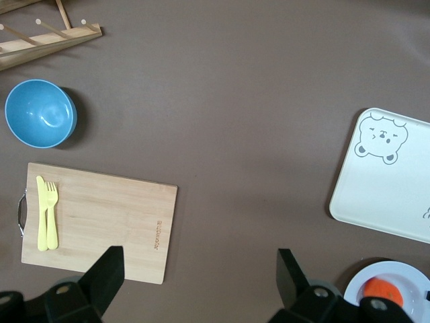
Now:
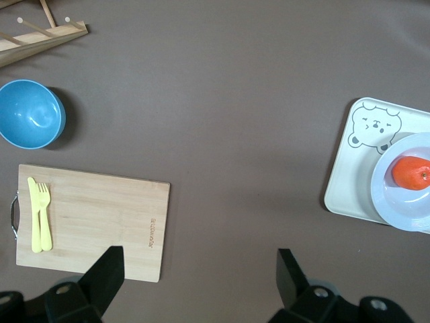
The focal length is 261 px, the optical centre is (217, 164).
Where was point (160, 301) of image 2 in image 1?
[163, 303]
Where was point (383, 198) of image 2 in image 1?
[387, 207]
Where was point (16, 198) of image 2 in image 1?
[24, 196]
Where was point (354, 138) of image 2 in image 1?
[361, 147]
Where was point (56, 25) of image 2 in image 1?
[71, 26]
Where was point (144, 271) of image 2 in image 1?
[149, 273]
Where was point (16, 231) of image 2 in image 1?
[22, 229]
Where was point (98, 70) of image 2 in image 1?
[110, 72]
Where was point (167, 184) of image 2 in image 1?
[175, 187]
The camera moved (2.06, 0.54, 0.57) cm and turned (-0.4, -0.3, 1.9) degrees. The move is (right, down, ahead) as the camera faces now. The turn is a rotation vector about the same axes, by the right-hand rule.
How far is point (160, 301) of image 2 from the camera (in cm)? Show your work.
In image 1: (163, 303)
Lens distortion: small
With the camera's turn undone = (163, 303) rotated by (0.4, 0.3, -1.9) degrees = (169, 302)
Shift in x = 169 − 160 = 9 px, too small to triangulate
Estimated depth ≈ 62.9 cm
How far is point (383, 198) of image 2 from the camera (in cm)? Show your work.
In image 1: (387, 207)
Lens distortion: small
With the camera's turn undone = (387, 207) rotated by (0.4, 0.3, -1.9) degrees = (390, 200)
Shift in x = 390 − 383 = 7 px, too small to triangulate
Estimated depth ≈ 60.2 cm
